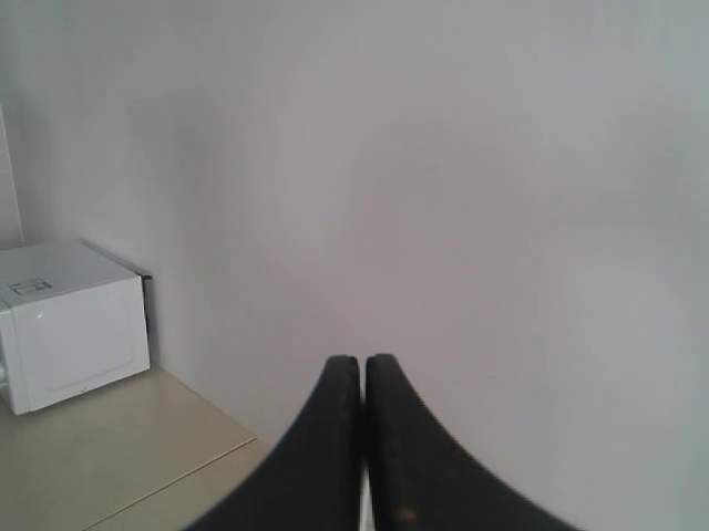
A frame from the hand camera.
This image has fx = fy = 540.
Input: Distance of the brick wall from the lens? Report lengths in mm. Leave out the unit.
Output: Not visible.
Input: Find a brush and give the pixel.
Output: Brush not visible.
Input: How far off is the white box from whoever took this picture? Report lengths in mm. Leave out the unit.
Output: 1171
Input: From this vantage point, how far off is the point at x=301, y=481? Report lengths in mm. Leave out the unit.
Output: 72
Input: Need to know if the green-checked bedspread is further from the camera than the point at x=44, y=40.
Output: Not found.
